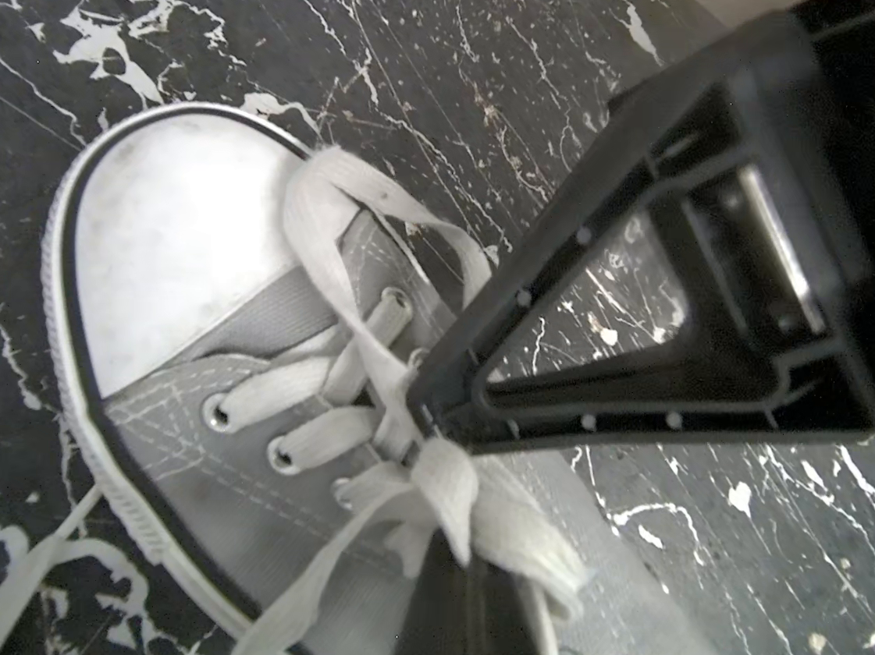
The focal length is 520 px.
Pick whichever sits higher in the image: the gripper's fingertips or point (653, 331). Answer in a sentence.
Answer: Point (653, 331) is higher in the image.
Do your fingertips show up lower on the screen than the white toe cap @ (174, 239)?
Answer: Yes.
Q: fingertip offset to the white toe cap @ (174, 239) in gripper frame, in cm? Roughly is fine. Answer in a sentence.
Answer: Head 6cm left, 4cm up and 4cm forward.
